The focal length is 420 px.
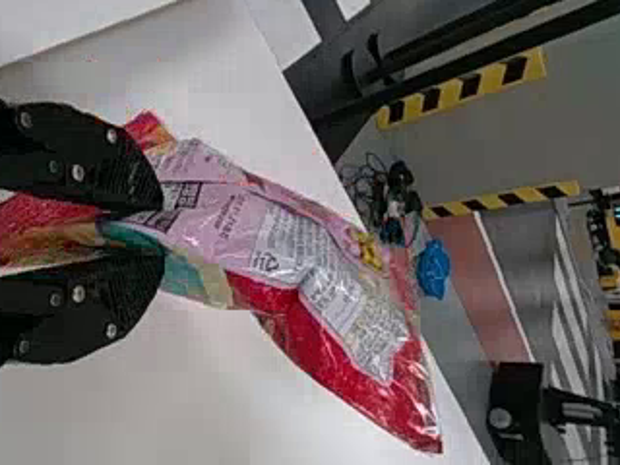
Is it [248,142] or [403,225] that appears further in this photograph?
[403,225]

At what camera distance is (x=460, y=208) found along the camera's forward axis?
2.37m

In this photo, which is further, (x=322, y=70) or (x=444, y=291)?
(x=444, y=291)

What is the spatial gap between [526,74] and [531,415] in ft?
6.91

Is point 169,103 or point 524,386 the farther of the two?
point 524,386

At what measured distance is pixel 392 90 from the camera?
1.34 m

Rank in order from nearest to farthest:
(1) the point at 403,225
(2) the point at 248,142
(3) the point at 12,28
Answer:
1. (3) the point at 12,28
2. (2) the point at 248,142
3. (1) the point at 403,225

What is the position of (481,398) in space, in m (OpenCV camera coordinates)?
(1.160, 1.126, 2.888)

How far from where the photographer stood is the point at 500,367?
10.060ft

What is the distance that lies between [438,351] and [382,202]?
0.98 m

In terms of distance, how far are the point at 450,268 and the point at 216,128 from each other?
2297 millimetres

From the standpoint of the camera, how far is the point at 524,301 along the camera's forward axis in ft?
13.31

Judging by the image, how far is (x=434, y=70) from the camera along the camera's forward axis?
125.0cm

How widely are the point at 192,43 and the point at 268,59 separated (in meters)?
0.11

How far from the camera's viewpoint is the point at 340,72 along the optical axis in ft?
6.69

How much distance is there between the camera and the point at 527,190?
6.996ft

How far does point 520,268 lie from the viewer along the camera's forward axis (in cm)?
413.5

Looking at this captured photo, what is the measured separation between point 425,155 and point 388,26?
36.86 inches

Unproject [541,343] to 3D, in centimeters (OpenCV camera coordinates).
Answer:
(237.3, 114.6, 438.6)

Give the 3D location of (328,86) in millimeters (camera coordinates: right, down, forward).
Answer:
(83, -677, 1945)

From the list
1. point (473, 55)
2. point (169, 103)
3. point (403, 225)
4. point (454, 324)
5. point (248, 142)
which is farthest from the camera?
point (454, 324)

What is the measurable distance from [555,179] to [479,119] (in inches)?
18.23

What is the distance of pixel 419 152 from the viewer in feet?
7.42
